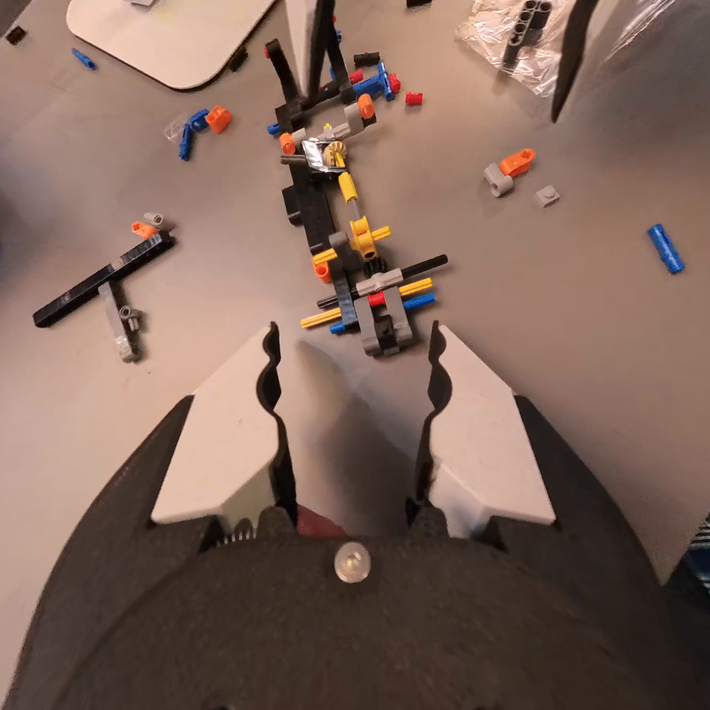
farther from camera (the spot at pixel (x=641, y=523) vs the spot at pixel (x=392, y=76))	the spot at pixel (x=392, y=76)
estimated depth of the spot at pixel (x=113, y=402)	7 inches
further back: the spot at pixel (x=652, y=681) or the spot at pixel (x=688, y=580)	the spot at pixel (x=688, y=580)
